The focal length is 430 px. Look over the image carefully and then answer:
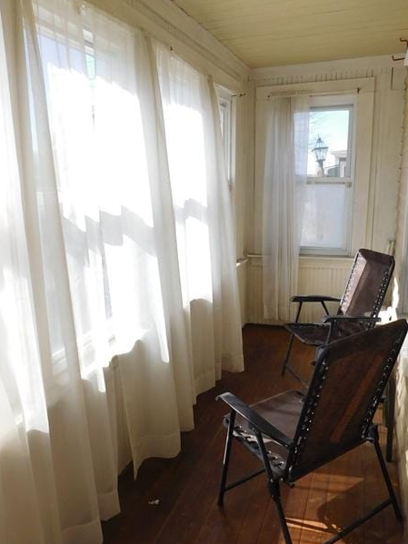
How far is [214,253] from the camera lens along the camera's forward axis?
3.12m

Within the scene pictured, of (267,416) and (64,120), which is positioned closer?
(64,120)

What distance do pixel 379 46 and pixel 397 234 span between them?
1.54 meters

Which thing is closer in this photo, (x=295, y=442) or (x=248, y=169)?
(x=295, y=442)

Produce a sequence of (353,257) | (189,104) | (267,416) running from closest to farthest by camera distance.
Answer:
(267,416)
(189,104)
(353,257)

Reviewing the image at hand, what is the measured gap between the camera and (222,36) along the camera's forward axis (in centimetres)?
317

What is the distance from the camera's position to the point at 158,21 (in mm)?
2456

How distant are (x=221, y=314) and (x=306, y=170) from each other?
177 centimetres

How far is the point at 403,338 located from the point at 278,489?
745 millimetres

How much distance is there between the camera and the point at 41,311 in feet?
4.99

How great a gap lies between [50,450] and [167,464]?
101cm

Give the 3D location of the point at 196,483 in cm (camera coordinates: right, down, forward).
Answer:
(-4, 109, 219)

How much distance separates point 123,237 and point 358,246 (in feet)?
9.10

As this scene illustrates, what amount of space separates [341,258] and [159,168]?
2520 millimetres

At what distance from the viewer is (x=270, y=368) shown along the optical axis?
3542 mm

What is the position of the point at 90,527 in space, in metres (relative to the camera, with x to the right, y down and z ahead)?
(-0.47, 1.05, 1.76)

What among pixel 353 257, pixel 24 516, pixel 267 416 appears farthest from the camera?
pixel 353 257

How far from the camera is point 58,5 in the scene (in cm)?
162

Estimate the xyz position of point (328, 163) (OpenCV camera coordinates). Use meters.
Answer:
(1.21, -1.05, 4.16)

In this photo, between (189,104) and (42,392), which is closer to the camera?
(42,392)

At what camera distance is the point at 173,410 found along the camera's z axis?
2.35 meters

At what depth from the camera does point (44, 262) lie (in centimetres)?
155

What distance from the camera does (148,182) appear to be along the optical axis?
219 centimetres
